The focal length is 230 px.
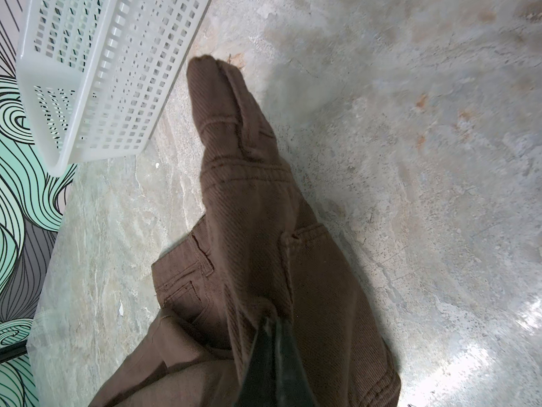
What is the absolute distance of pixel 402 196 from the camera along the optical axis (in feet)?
0.556

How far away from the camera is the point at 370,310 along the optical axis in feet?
0.569

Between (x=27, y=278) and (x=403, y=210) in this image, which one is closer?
(x=403, y=210)

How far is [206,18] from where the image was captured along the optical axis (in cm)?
27.9

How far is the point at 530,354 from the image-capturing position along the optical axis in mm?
135

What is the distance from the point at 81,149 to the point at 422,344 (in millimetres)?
383

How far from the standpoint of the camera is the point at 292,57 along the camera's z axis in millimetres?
217

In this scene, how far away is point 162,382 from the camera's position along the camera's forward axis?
268 millimetres

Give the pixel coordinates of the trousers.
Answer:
[255, 211]

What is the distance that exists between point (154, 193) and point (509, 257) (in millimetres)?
380

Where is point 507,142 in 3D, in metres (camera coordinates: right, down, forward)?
(0.146, -0.035, 0.140)

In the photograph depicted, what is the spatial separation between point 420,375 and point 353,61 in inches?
9.07

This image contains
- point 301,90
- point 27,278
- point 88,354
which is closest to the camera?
point 301,90

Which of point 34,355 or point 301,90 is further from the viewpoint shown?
point 34,355

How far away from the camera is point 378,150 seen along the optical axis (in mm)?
178

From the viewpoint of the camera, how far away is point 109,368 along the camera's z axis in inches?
16.43

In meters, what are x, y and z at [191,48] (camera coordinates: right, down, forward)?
(-0.103, -0.189, 0.295)

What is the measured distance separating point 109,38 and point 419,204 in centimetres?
30.2
